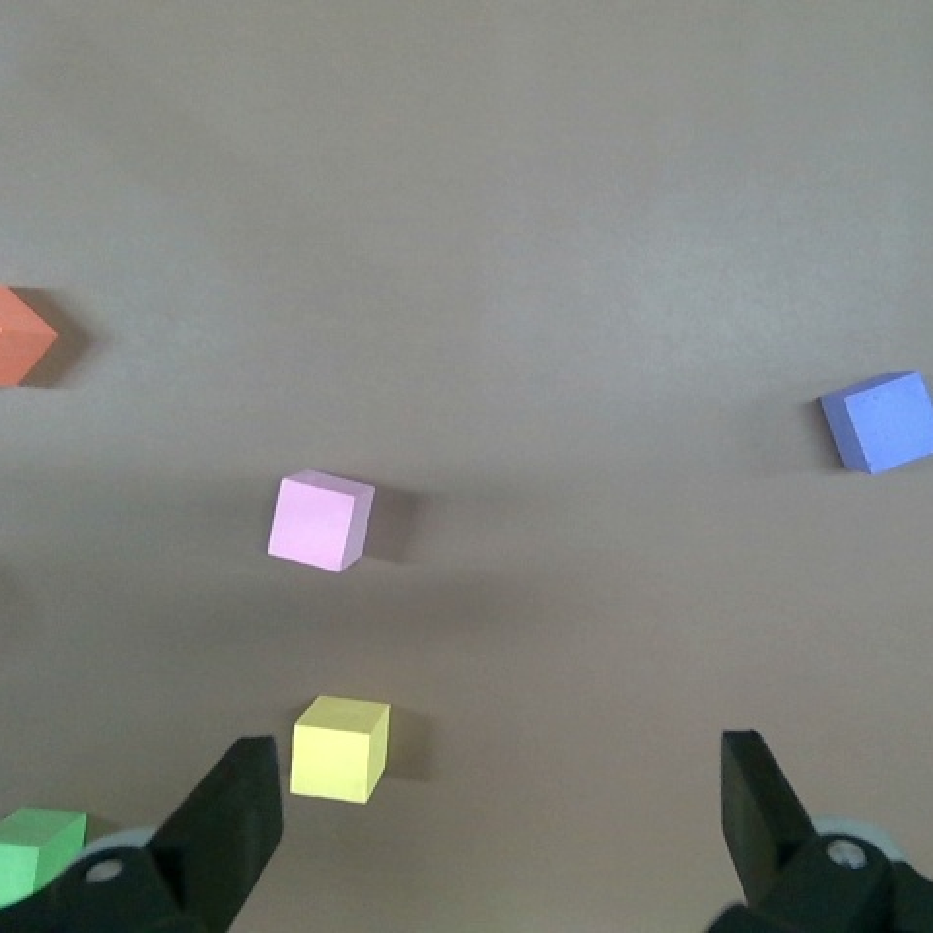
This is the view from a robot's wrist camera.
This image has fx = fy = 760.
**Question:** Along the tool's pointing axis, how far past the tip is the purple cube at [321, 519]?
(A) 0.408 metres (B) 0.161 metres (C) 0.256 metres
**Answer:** A

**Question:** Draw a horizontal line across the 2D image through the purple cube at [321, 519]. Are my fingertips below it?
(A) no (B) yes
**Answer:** B

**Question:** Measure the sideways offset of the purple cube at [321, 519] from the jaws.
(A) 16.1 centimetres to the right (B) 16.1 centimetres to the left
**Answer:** B

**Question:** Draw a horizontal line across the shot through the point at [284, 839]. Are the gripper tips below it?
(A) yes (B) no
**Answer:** B

